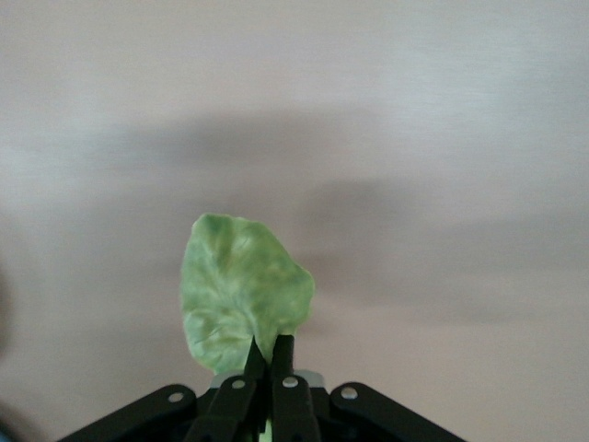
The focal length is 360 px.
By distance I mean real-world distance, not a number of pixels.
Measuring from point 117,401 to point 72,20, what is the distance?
0.307 meters

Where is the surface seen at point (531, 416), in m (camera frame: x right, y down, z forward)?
(0.186, 0.154, 0.279)

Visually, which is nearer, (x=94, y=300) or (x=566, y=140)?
(x=566, y=140)

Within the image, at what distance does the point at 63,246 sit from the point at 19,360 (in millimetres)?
127

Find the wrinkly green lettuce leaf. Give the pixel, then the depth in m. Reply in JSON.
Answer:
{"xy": [238, 292], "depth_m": 0.147}

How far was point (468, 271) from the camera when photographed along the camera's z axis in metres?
0.252

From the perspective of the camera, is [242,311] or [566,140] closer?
[242,311]

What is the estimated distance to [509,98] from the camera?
0.721 feet

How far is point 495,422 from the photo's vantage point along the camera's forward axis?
28.4 cm

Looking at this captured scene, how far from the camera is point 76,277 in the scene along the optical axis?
11.28 inches

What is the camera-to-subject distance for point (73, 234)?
0.276 metres

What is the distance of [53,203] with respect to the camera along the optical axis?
270mm

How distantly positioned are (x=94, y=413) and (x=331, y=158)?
31.5 cm

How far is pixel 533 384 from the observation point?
271mm

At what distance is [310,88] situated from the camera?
9.06 inches

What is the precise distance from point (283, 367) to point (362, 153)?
15.4 cm

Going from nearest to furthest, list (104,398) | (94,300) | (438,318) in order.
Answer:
1. (438,318)
2. (94,300)
3. (104,398)

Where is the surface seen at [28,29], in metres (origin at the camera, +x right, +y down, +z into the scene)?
(-0.180, -0.129, 0.237)
